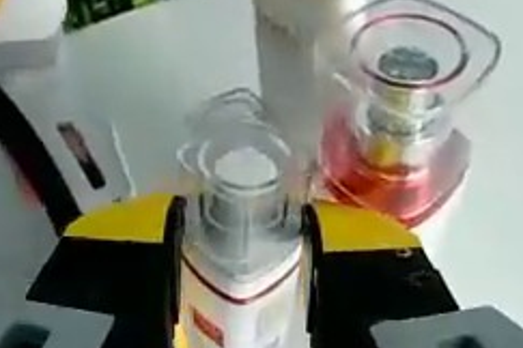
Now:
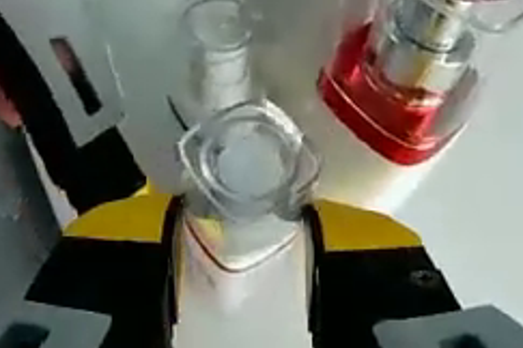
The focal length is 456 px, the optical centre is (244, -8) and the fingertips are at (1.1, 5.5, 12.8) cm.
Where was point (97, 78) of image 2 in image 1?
[102, 159]
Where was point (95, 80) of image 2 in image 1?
[100, 160]
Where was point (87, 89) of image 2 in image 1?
[92, 168]
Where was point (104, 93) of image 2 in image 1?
[108, 171]
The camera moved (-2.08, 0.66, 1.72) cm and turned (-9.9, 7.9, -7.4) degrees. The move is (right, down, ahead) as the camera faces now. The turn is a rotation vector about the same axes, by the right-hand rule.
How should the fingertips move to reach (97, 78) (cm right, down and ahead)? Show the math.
In image 1: (102, 159)
Lens distortion: too large to triangulate
Depth ≈ 13.9 cm
Right of the camera ≈ -4.7 cm
Down from the camera ≈ 2.8 cm
From the fingertips = (right, down, depth) - fingertips = (-4.7, 2.8, 13.9) - (1.1, 5.5, 12.8) = (-5.8, -2.7, 1.1) cm
Between the fingers? no
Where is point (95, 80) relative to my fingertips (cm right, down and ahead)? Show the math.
In image 1: (100, 160)
Lens distortion: too large to triangulate
Depth ≈ 13.8 cm
Right of the camera ≈ -4.7 cm
Down from the camera ≈ 2.8 cm
From the fingertips = (right, down, depth) - fingertips = (-4.7, 2.8, 13.8) - (1.1, 5.5, 12.8) = (-5.8, -2.7, 1.0) cm
Between the fingers? no
